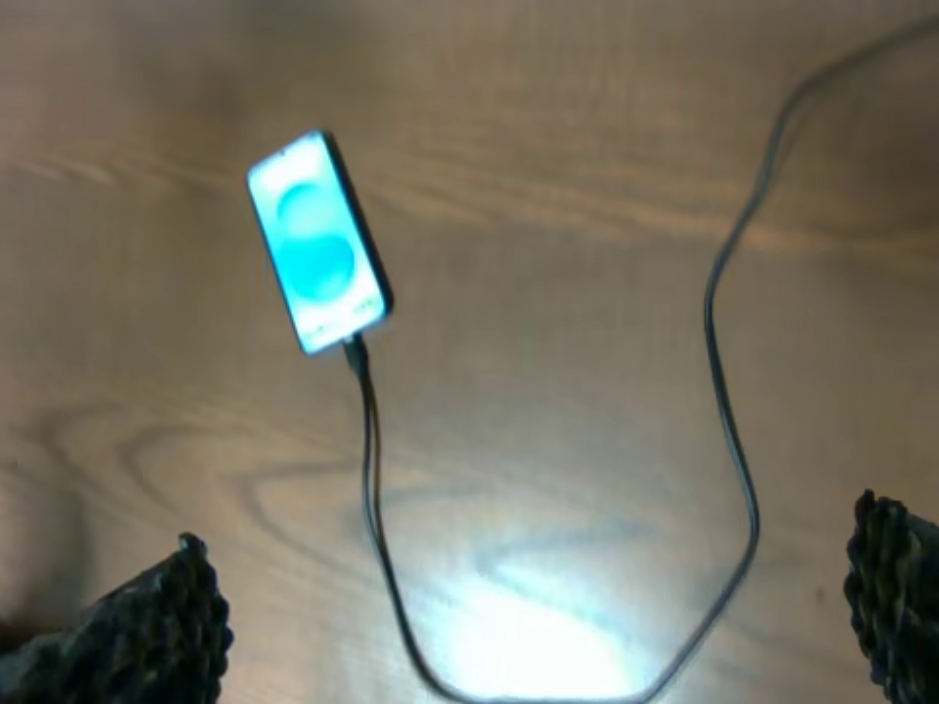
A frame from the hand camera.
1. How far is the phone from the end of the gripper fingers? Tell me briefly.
Around 40 centimeters, I'd say.
